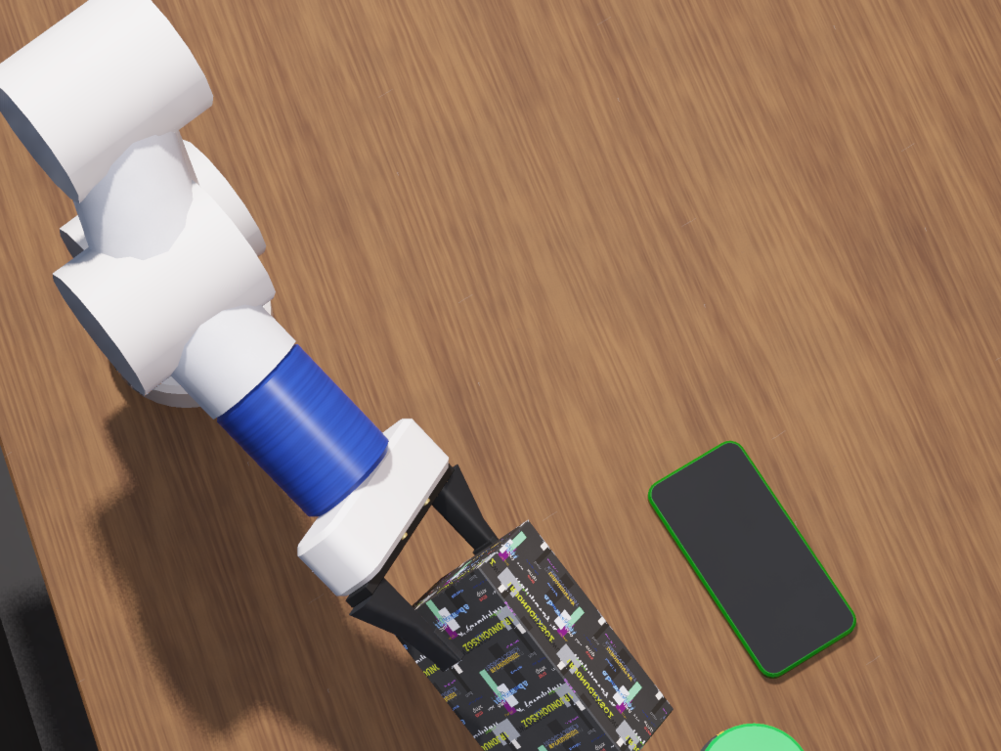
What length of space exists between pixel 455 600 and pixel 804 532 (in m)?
0.293

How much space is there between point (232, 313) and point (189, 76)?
12.9 centimetres

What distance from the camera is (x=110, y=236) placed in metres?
1.398

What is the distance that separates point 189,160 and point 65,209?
0.262 m

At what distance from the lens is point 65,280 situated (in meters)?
1.403

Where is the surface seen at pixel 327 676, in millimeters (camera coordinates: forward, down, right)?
(1622, 183, -105)

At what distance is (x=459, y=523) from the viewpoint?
1.508m

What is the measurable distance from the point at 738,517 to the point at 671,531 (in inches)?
1.69

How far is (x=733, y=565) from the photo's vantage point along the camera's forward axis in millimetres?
1638

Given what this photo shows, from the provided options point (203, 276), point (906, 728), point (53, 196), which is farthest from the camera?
point (53, 196)

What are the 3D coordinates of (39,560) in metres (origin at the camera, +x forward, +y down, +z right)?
(1.646, 0.115, -0.285)

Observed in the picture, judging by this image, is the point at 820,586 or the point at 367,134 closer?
the point at 820,586

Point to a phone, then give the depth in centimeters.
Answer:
(752, 559), 163.9 centimeters

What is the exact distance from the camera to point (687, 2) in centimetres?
177.2

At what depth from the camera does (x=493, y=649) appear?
1455 mm

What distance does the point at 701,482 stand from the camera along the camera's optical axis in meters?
1.655

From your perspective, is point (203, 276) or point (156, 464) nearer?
point (203, 276)

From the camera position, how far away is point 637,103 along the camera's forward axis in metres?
1.748
